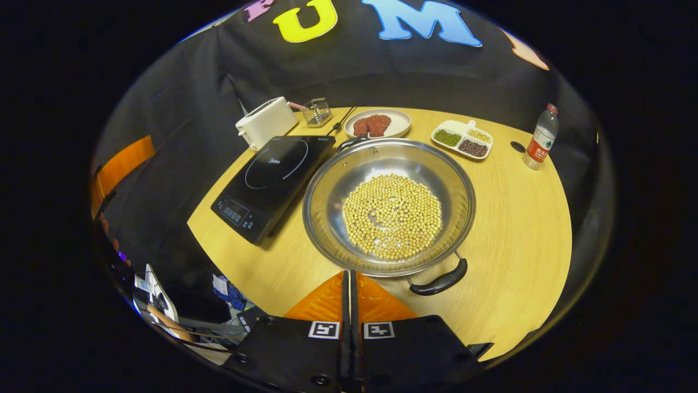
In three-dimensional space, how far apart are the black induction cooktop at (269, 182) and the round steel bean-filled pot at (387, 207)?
266 mm
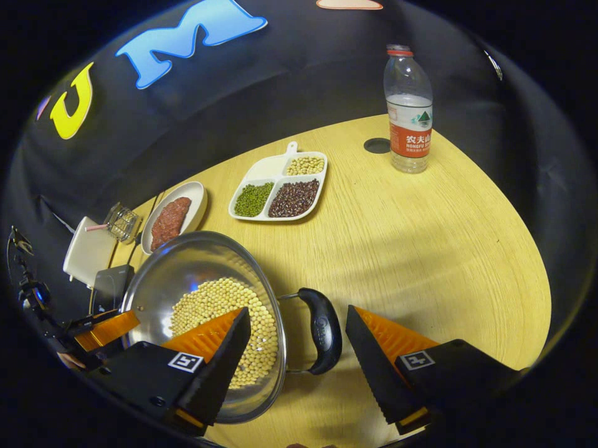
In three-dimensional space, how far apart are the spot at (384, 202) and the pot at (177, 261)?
296 mm
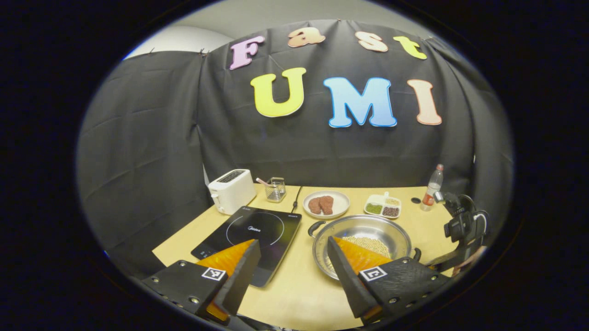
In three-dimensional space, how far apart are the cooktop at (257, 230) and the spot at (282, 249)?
144 mm
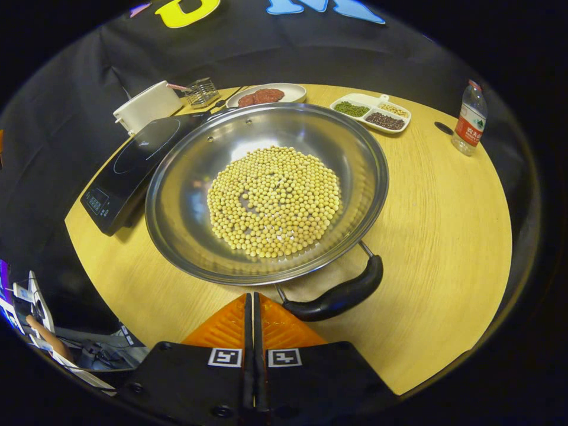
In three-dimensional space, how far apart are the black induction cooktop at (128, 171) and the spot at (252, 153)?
250 mm
